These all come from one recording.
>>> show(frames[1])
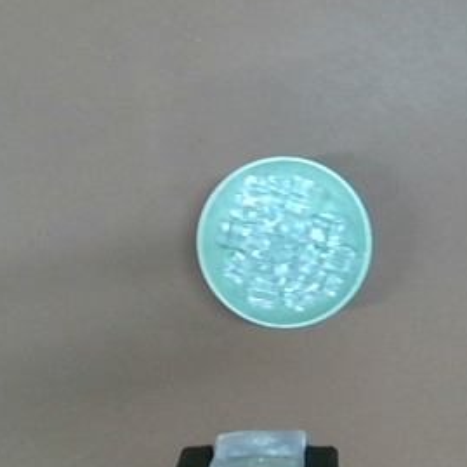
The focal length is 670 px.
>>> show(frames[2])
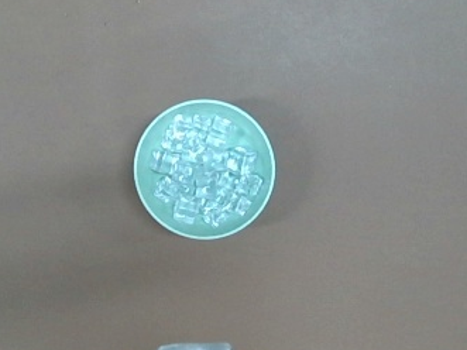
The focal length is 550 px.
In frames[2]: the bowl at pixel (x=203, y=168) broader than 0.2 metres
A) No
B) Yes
A
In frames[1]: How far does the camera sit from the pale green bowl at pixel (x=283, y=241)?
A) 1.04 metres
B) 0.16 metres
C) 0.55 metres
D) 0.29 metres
C
